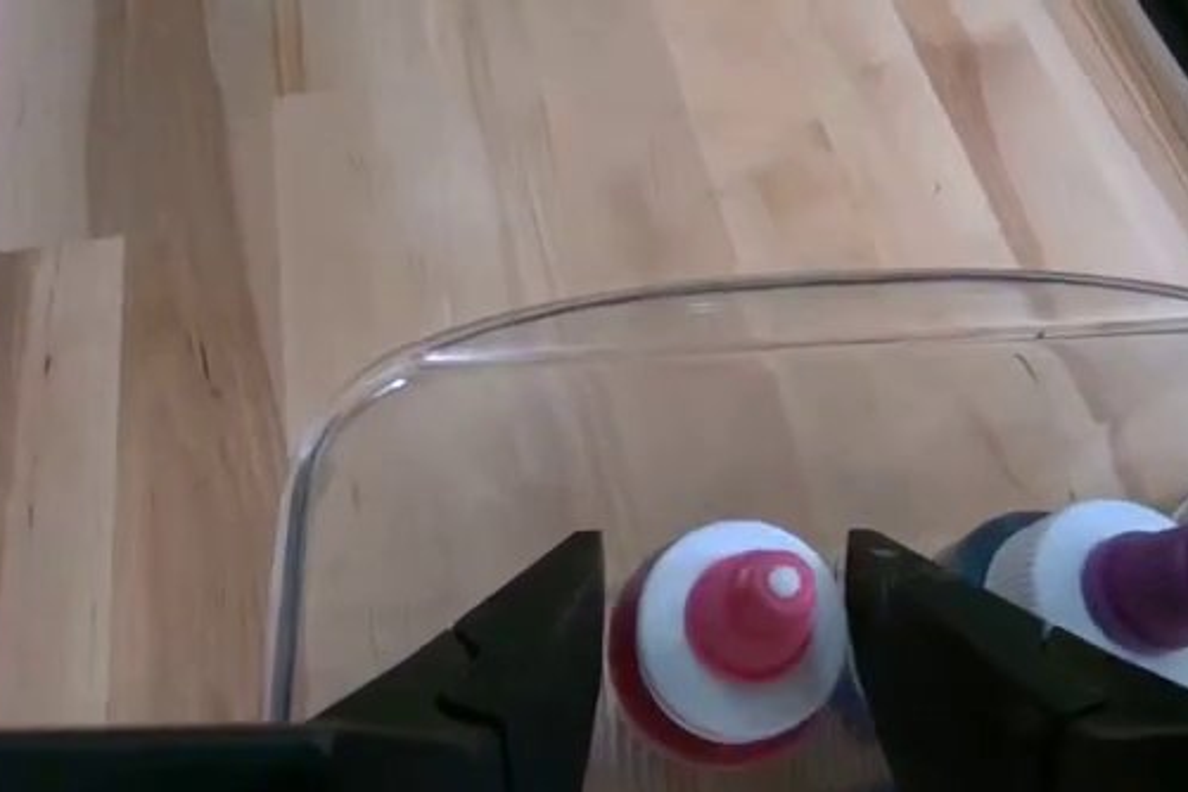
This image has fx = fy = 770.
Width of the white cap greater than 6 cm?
Nope.

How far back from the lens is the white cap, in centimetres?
About 9 cm.

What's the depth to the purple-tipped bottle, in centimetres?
About 9 cm.

